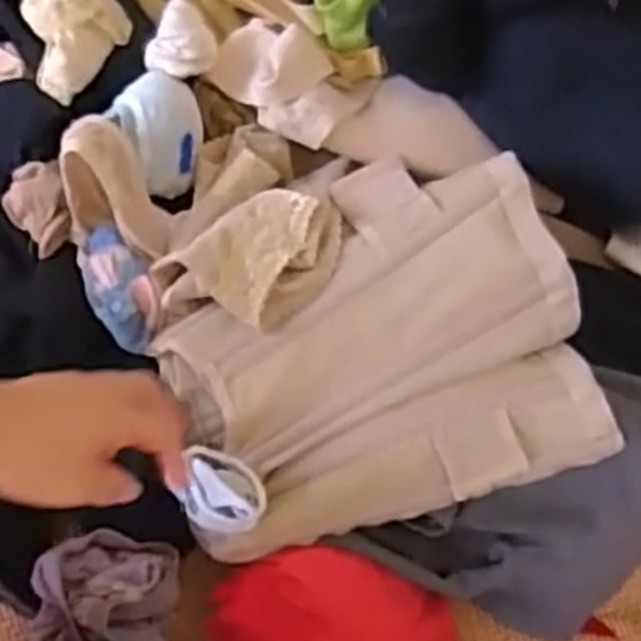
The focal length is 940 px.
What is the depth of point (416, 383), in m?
0.603
